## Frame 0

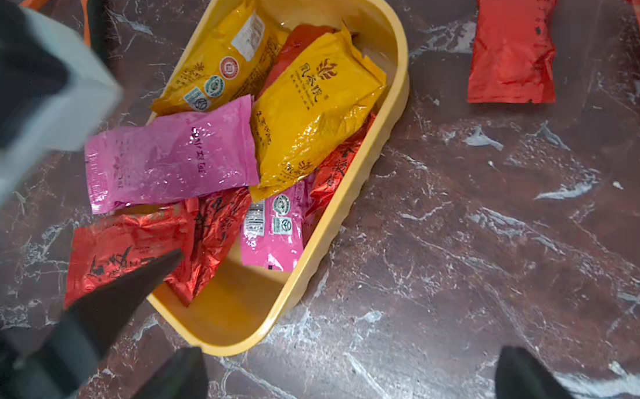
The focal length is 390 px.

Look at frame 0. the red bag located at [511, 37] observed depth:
0.231 m.
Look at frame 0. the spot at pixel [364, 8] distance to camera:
0.250 m.
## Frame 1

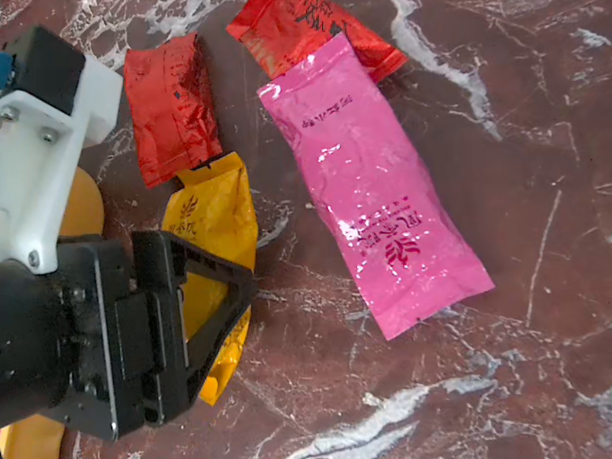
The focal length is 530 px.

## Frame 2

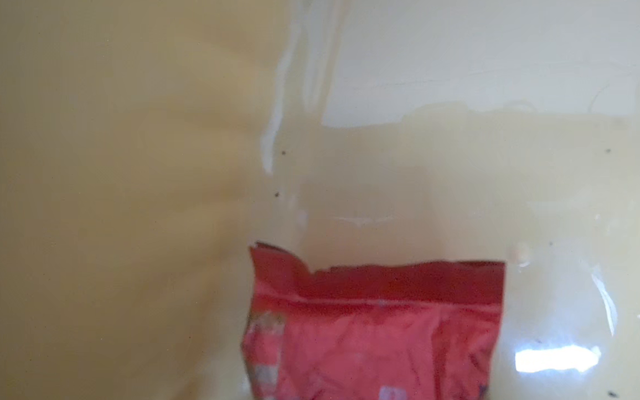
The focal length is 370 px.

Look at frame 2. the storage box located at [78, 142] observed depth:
0.058 m.
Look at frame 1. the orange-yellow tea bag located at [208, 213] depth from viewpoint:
0.270 m.
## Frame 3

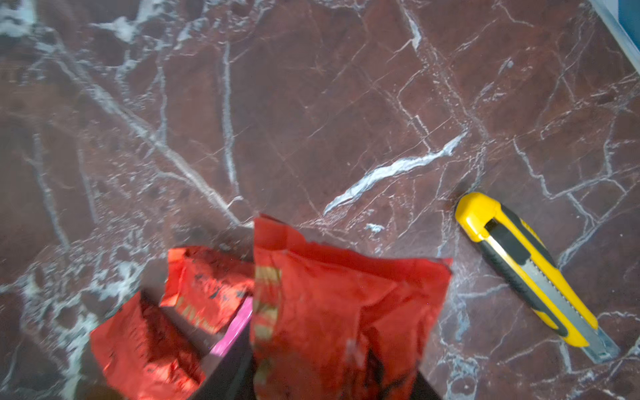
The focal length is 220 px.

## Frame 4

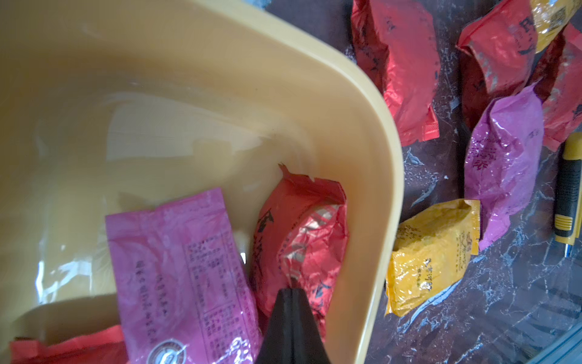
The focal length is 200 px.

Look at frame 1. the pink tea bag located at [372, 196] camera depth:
0.267 m.
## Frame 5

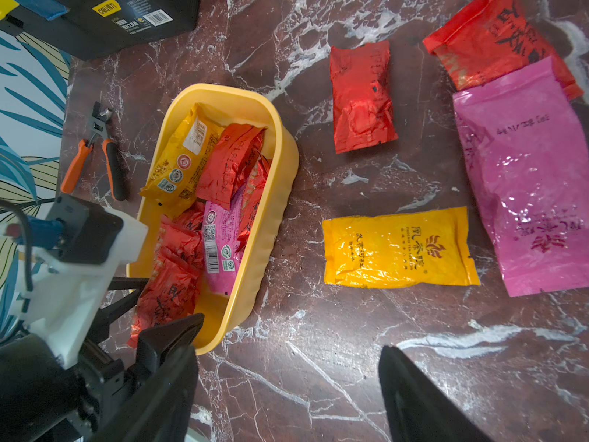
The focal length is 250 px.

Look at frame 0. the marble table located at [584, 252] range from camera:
0.241 m.
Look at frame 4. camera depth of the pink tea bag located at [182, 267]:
0.099 m.
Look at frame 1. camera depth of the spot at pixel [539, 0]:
0.298 m.
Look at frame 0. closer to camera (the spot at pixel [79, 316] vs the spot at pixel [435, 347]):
The spot at pixel [79, 316].
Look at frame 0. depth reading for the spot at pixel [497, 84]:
0.243 m.
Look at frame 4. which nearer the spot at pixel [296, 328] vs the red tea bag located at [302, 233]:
The spot at pixel [296, 328].
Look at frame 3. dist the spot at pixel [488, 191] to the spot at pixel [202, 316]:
0.251 m.
